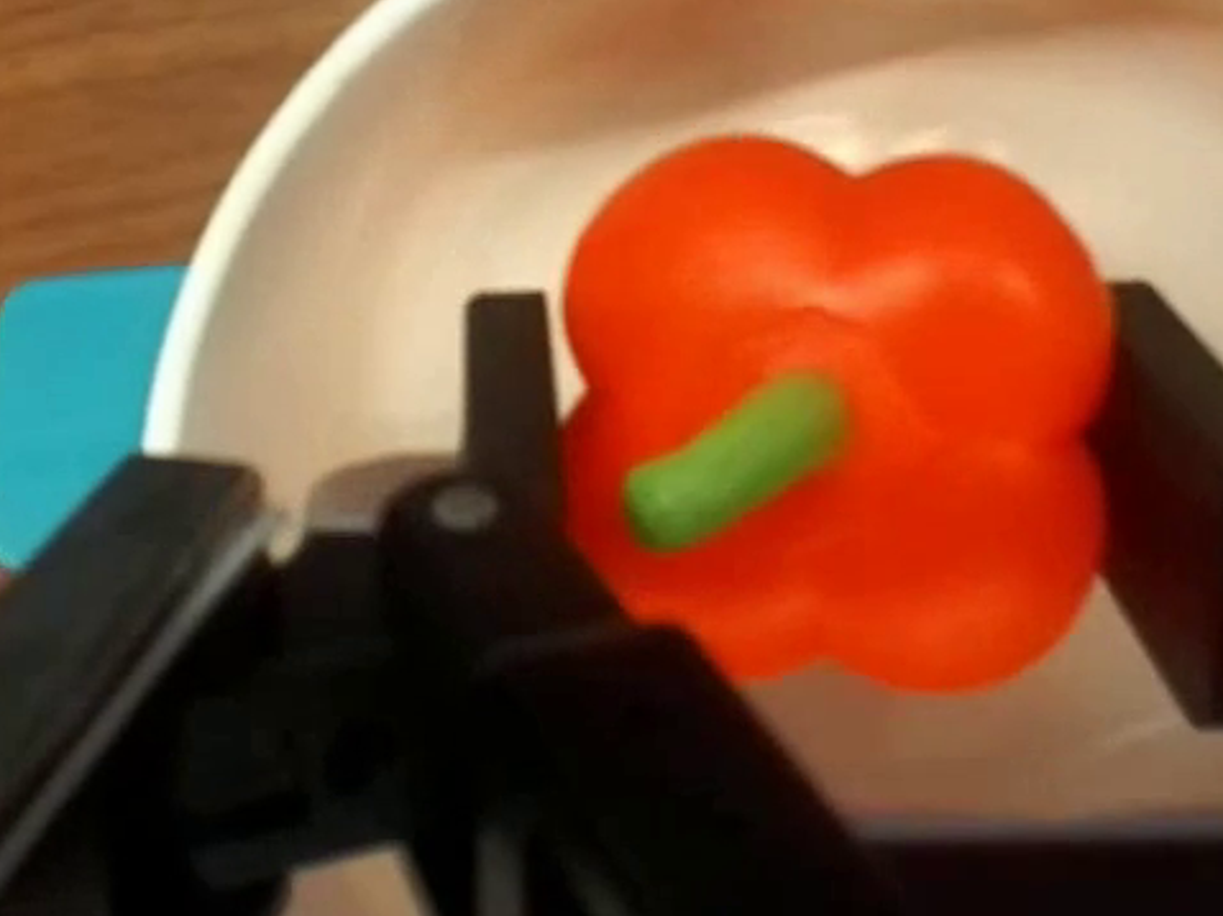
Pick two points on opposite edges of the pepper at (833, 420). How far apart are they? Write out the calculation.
Real span ≈ 4.1 cm
Opposite edges: (826, 664), (841, 167)
Span in the image = √((841 − 826)² + (664 − 167)²) = 497 px
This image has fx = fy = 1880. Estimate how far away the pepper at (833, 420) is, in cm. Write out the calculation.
Depth = focal length × real span ÷ span in the image = 1880 × 4.1 ÷ 497 = 15.5 cm
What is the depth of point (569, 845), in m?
0.091
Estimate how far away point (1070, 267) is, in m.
0.152
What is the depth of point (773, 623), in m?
0.150
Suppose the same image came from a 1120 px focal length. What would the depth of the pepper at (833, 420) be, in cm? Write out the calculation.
Depth = focal length × real span ÷ span in the image = 1120 × 4.1 ÷ 497 = 9.2 cm
